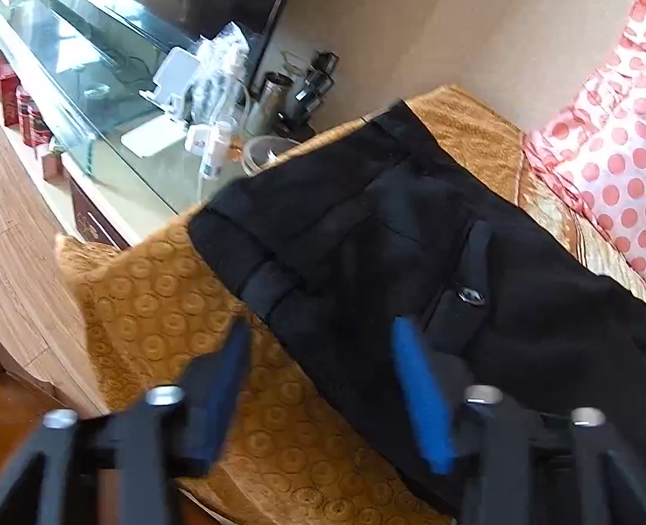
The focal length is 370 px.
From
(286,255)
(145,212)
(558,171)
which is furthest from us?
(145,212)

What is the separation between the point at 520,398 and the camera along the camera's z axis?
150 millimetres

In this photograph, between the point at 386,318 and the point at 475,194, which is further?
the point at 475,194

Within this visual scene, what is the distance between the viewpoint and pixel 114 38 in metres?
0.733

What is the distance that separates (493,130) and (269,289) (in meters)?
0.430

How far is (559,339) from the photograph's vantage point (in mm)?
192

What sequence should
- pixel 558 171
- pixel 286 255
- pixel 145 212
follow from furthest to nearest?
pixel 145 212
pixel 558 171
pixel 286 255

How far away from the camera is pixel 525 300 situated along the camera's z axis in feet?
0.610

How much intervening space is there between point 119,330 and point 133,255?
3.3cm

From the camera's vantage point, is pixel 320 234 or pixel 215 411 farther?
pixel 320 234

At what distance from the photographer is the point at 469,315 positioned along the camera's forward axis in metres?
0.160

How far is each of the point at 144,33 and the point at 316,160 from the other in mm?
781

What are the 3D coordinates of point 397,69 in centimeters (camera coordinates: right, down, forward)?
(14.0, -35.7, 61.1)

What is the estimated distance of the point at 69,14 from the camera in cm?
79.2

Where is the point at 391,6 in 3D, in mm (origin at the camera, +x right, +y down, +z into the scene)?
(125, -461, 543)

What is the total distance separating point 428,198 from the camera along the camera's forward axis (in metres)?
0.204

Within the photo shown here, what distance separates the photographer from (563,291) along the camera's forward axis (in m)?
0.208

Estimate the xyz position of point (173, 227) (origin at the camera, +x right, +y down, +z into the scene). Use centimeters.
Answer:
(-6.8, -1.5, 15.7)

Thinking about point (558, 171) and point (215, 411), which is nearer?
point (215, 411)

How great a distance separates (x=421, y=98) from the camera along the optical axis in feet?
1.292

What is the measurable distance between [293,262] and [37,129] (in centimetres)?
104.0

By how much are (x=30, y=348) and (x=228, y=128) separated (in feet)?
2.424

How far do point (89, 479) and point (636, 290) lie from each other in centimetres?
57.8
